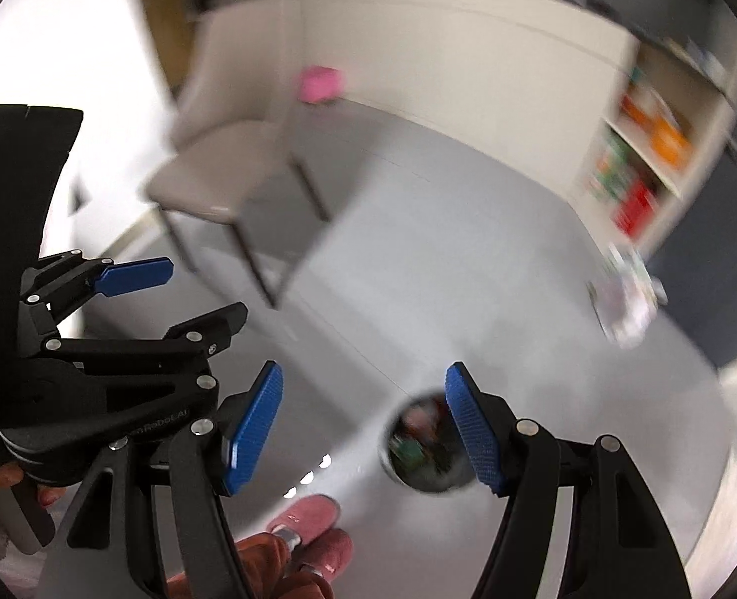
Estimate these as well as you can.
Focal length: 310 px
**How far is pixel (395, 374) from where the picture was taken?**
88.3 centimeters

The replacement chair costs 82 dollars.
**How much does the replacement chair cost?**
The replacement chair costs 82 dollars.

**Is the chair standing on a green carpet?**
No, the floor is grey.

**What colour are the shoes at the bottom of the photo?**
Pinkish red

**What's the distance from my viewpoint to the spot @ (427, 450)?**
66.9 centimeters

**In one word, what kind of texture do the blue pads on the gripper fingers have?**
Ridged

